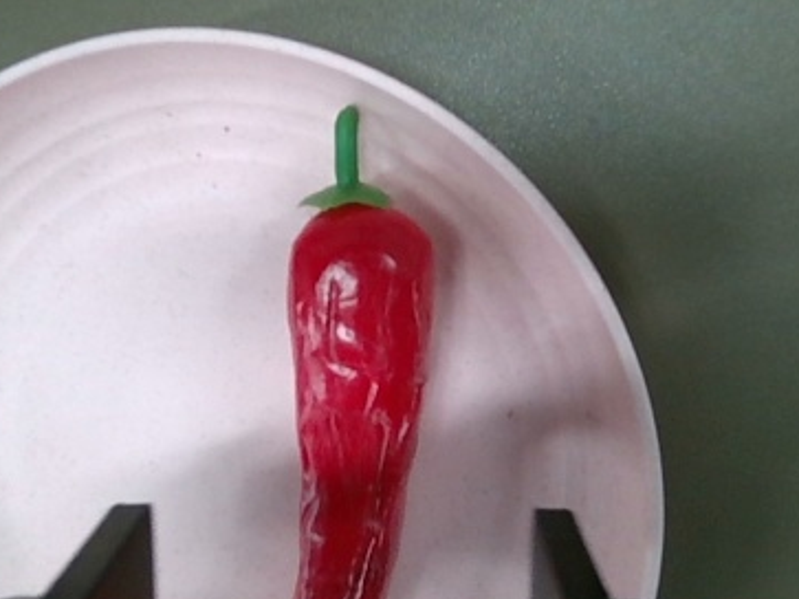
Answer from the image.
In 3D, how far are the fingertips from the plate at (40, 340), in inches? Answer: Approximately 3.6 in
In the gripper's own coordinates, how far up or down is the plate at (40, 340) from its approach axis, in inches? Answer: Up: 1.2 in
